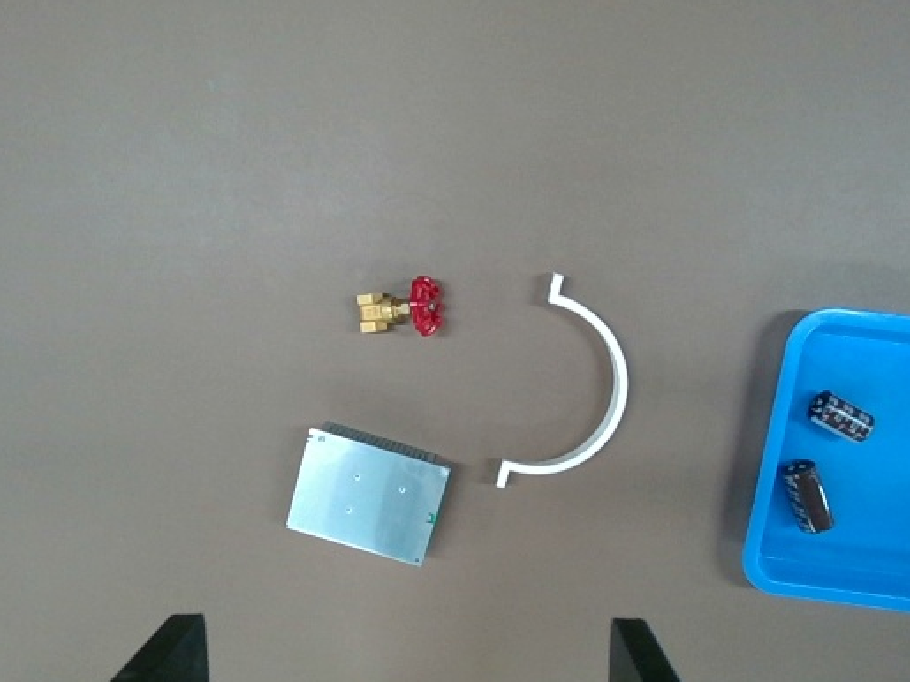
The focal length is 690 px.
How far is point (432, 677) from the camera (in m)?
0.685
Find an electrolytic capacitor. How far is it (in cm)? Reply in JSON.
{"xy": [801, 476], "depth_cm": 60.3}
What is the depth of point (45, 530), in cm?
67.7
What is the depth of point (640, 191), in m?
0.594
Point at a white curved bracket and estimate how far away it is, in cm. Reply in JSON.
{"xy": [557, 299], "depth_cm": 59.1}
